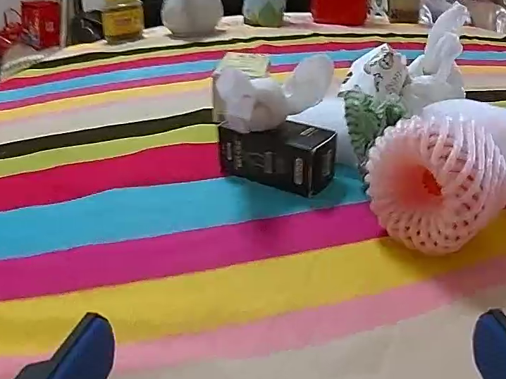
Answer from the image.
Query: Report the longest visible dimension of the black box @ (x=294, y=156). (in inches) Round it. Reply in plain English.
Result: Along its longest axis, the black box @ (x=294, y=156) measures 4 inches.
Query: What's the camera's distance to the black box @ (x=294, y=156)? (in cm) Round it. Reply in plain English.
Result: The black box @ (x=294, y=156) appears at a camera distance of 30 centimeters.
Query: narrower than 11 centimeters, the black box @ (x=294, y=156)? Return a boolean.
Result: True
